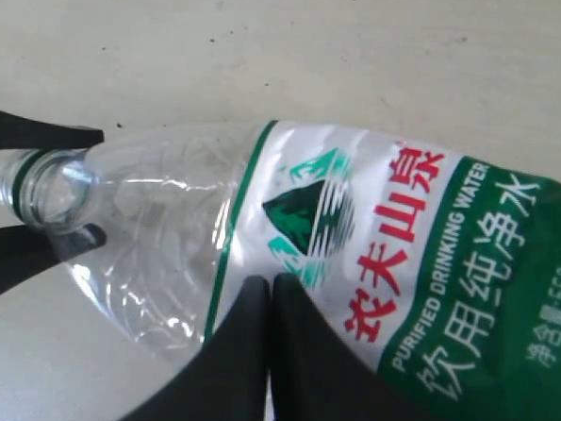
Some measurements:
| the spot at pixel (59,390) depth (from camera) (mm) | 187 |
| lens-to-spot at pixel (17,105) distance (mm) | 210 |
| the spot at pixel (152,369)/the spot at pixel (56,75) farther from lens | spot at pixel (56,75) |
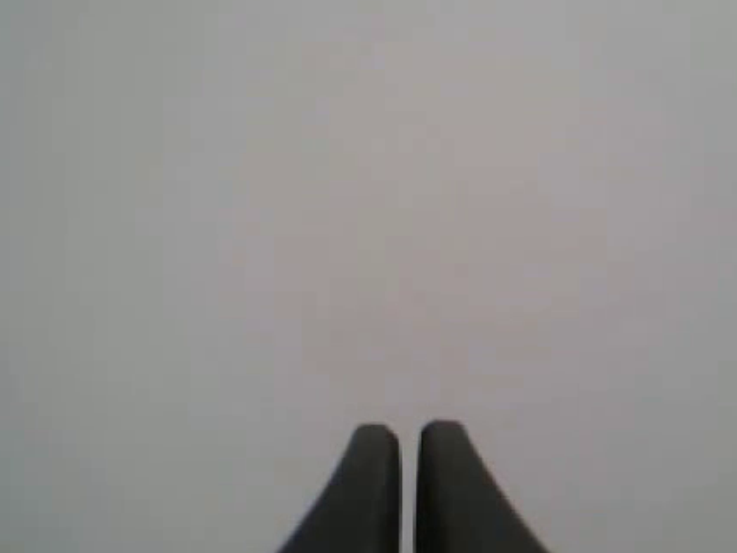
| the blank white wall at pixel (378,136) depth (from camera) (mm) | 336 |
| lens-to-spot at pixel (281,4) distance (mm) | 340 |
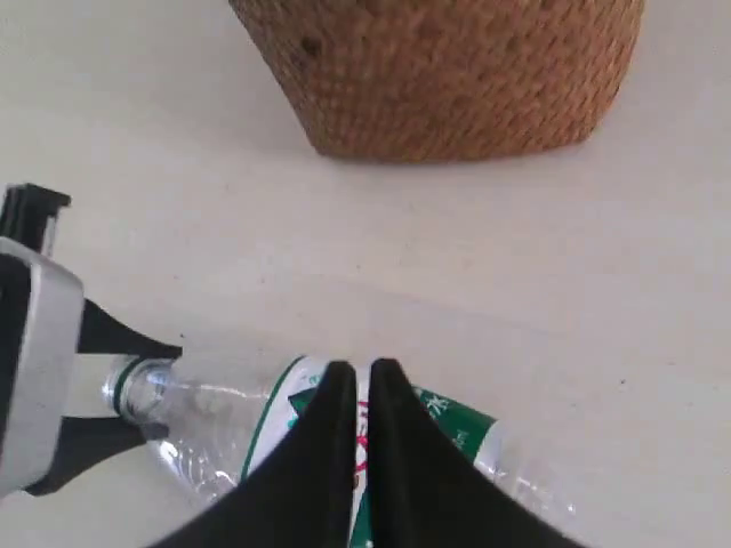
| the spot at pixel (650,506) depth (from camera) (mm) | 222 |
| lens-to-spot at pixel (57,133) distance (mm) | 426 |
